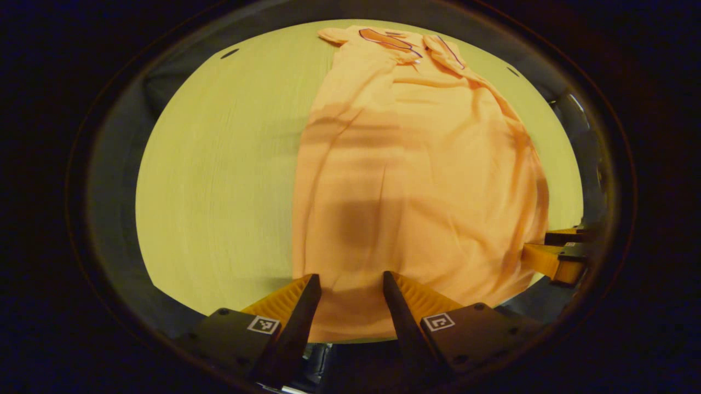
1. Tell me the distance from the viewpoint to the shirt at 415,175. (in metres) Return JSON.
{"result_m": 0.142}
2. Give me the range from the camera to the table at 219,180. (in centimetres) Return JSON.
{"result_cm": 15.2}
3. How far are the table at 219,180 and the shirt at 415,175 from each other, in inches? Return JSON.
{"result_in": 7.9}
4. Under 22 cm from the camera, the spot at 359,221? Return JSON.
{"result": true}
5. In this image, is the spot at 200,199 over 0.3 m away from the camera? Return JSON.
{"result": false}
